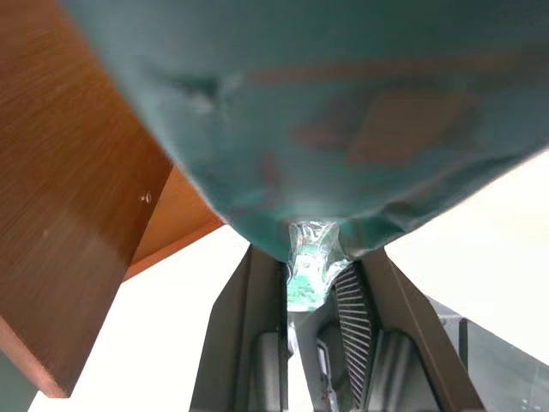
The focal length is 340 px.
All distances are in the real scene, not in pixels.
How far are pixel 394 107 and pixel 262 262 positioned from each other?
0.143 ft

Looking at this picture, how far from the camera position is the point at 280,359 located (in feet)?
0.211

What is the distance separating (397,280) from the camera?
72mm

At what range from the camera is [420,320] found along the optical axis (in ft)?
0.210

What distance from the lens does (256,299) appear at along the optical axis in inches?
2.71

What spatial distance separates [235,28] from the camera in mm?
43

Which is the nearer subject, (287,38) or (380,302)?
(287,38)

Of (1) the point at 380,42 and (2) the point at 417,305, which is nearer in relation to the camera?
(1) the point at 380,42

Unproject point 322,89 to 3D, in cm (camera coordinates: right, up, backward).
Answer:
(0.7, 1.7, -4.8)

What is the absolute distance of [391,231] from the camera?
6.3 centimetres

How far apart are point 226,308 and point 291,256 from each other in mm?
17

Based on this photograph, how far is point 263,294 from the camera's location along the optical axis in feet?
0.228

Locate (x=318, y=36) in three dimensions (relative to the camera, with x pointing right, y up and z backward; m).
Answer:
(0.006, 0.022, -0.043)

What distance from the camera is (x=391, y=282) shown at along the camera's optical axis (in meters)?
0.071

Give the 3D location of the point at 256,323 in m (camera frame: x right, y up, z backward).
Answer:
(-0.004, -0.022, -0.065)

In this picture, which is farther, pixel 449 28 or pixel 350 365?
pixel 350 365

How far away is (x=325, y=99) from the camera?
48 millimetres
